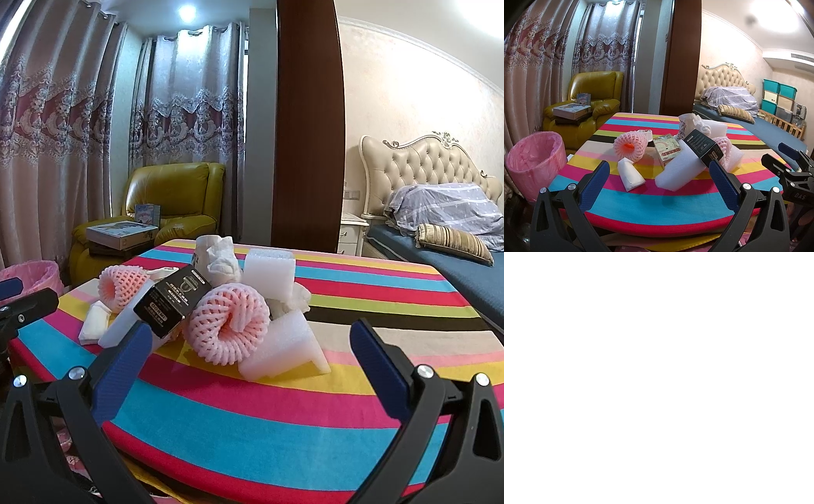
Of the two, the striped worktop at (x=659, y=209) and the small green carton at (x=666, y=148), the farther is the small green carton.
In this image, the depth of the folded white paper at (x=631, y=175) is roughly 22.0 cm.
The real-world distance between the spot at pixel (x=651, y=74) and the black box at (x=703, y=147) is approximately 155.8 cm.
The distance between the lens and the white foam block at (x=680, y=171) is 19.9 cm.
